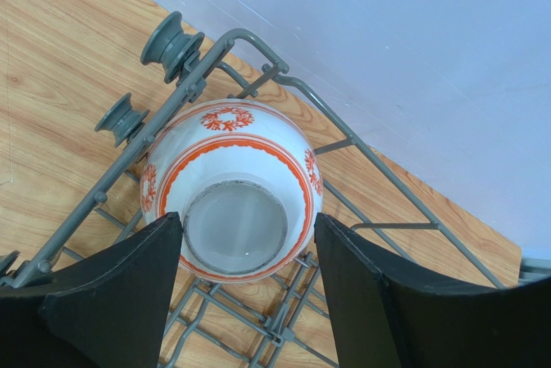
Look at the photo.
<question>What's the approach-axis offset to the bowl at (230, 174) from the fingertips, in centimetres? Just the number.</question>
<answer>1.1</answer>
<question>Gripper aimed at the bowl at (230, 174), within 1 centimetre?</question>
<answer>No</answer>
